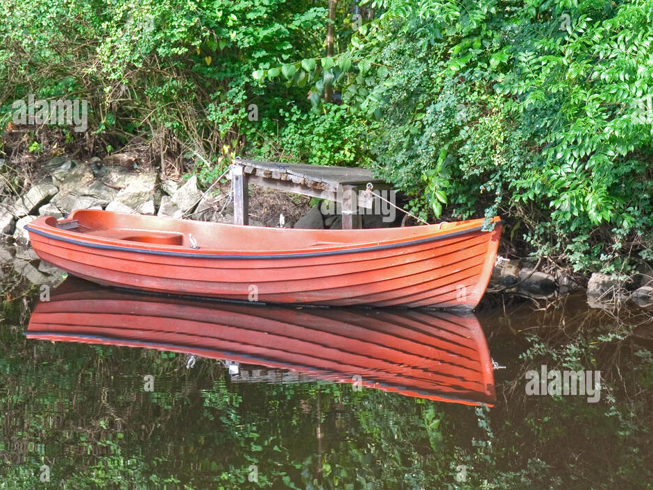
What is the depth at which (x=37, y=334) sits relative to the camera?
793 centimetres

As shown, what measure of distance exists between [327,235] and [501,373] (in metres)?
2.94

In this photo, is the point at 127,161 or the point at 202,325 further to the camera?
the point at 127,161

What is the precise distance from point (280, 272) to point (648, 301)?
375 cm

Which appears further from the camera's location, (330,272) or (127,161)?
(127,161)

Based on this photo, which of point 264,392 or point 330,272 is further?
point 330,272

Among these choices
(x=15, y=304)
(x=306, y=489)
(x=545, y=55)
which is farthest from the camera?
(x=15, y=304)

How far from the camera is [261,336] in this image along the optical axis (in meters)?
7.71

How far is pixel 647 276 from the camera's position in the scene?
8958 mm

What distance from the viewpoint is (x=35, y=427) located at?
18.4 feet

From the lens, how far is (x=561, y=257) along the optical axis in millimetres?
9252

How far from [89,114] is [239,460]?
969 centimetres

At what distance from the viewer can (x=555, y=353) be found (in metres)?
7.05

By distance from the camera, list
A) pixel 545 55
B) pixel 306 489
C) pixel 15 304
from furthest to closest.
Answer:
pixel 15 304 → pixel 545 55 → pixel 306 489

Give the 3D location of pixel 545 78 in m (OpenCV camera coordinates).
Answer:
(1.95, -1.48, 7.65)

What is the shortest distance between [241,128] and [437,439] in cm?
810

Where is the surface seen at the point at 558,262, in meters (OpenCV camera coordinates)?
(2.54, 0.19, 9.42)

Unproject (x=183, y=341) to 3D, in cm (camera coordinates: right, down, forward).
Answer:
(-124, 83, 761)

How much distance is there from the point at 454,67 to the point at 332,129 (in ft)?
12.1

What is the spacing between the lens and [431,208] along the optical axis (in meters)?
9.91

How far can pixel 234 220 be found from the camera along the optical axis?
10247 millimetres

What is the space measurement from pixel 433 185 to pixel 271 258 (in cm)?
191

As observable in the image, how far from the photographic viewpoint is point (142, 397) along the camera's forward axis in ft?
20.1
